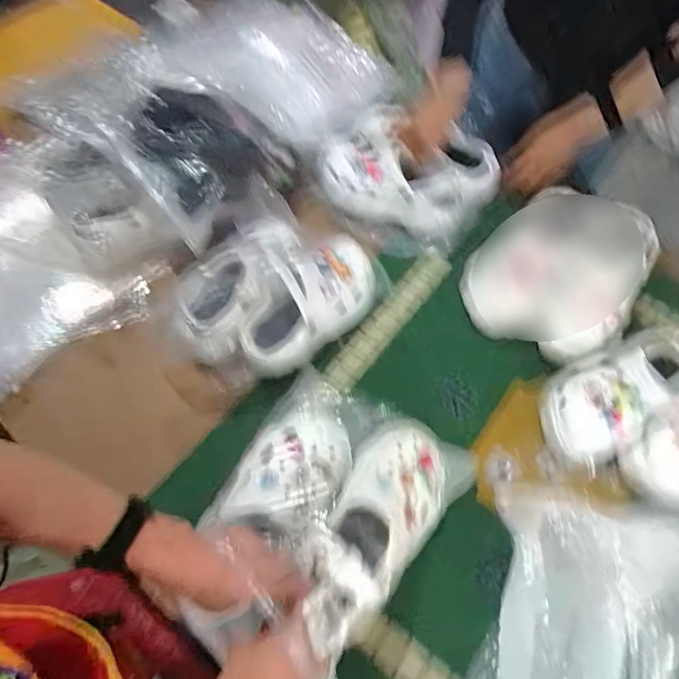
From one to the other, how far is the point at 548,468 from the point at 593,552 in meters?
0.156

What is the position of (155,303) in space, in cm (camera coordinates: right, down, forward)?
(-28.6, -5.6, 70.4)

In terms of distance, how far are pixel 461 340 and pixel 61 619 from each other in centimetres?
62.5

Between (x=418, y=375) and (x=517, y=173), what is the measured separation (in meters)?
0.431

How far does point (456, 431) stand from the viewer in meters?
0.679

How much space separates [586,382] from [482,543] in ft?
0.897

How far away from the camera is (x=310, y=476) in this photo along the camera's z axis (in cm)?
55.9

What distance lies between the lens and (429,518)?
22.19 inches

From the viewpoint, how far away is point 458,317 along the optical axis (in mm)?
754

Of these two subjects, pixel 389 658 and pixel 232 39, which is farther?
pixel 232 39

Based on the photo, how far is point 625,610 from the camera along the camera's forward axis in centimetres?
49.1

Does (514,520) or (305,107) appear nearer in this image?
(514,520)

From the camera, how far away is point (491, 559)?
602mm

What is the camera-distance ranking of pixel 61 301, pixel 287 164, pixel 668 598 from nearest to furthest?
pixel 668 598, pixel 61 301, pixel 287 164

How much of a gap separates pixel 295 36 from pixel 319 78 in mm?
200

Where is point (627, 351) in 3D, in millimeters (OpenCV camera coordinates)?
(432, 17, 677)

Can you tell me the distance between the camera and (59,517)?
0.375 meters

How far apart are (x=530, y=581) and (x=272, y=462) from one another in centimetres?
35.6

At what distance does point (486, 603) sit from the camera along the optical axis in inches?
22.79

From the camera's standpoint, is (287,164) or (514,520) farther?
(287,164)

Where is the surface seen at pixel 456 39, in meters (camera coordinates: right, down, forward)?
(0.171, -0.437, 0.656)

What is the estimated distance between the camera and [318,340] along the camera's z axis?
693mm

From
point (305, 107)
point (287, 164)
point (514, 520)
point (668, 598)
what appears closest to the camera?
point (668, 598)
